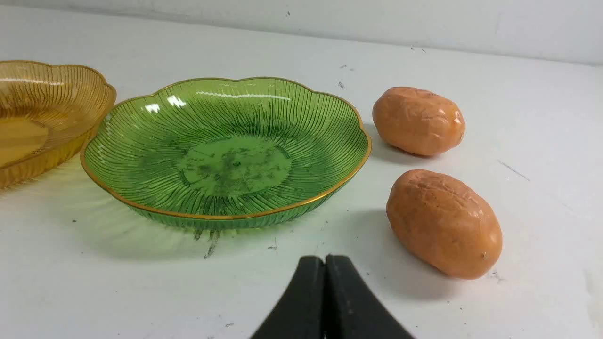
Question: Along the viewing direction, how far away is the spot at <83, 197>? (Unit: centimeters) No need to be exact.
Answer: 37 centimeters

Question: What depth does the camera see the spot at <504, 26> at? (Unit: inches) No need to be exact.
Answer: 27 inches

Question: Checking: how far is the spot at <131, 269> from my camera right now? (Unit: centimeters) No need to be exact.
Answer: 30 centimeters

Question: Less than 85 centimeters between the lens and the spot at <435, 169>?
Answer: yes

